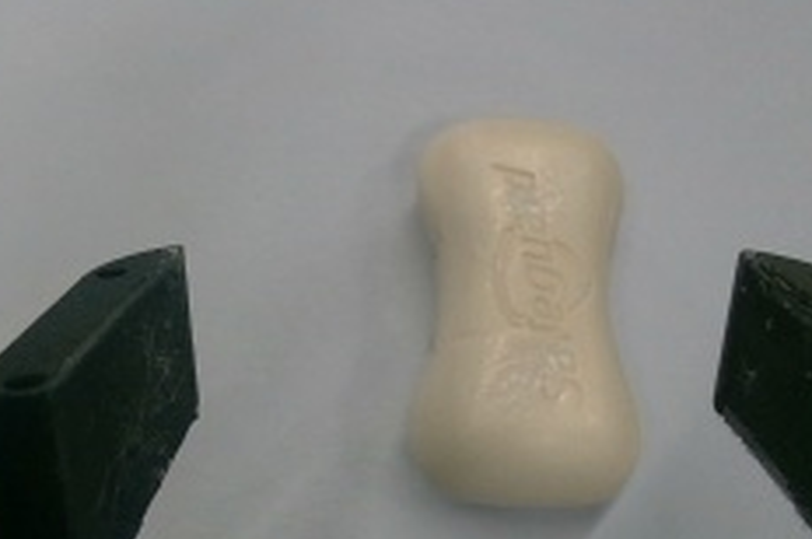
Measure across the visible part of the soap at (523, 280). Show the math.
True size ≈ 9.1 cm
Opposite edges: (523, 120), (523, 505)
Size in pixels = 505 − 120 = 385 px
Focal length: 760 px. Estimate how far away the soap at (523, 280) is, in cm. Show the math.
Depth = focal length × true size ÷ size in pixels = 760 × 9.1 ÷ 385 = 18.0 cm
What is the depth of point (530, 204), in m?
0.175
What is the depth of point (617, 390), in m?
0.165
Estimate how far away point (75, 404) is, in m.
0.074
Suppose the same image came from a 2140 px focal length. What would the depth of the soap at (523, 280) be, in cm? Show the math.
Depth = focal length × true size ÷ size in pixels = 2140 × 9.1 ÷ 385 = 50.6 cm
